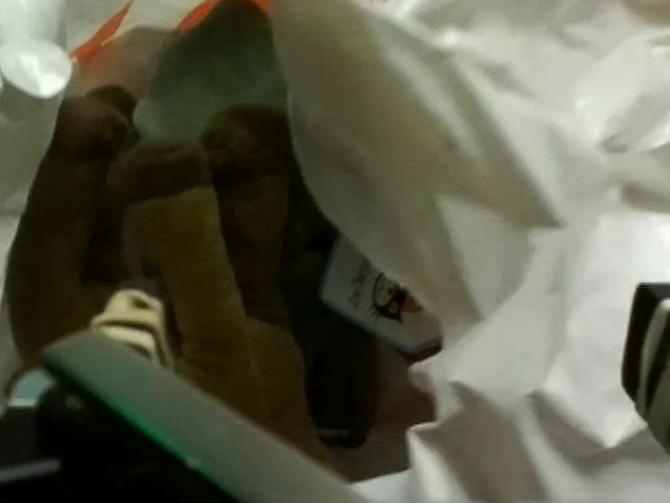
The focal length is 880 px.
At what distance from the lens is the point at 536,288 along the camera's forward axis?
24.3cm

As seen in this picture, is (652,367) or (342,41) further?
(342,41)

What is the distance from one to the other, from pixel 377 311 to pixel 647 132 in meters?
0.105

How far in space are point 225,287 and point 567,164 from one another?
111 millimetres

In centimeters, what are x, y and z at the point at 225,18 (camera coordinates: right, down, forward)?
(-4.0, -8.5, 31.1)

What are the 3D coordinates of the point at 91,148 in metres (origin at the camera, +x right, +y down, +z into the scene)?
(-0.082, -0.034, 0.284)

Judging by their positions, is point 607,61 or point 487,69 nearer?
point 487,69

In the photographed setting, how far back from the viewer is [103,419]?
10.5 centimetres

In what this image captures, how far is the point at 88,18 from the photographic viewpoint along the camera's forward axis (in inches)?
12.35

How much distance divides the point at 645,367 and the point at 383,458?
18.0 cm

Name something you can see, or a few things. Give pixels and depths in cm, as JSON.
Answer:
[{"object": "white tag", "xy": [367, 299], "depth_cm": 30.9}]

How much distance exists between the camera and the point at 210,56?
31.0 cm

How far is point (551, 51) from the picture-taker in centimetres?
27.7

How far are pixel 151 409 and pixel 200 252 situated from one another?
178 millimetres

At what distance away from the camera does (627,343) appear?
173 millimetres

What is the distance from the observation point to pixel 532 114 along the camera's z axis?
23.5cm

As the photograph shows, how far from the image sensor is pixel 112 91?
0.316 m

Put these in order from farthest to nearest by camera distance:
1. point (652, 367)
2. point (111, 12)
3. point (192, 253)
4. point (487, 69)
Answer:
point (111, 12)
point (192, 253)
point (487, 69)
point (652, 367)
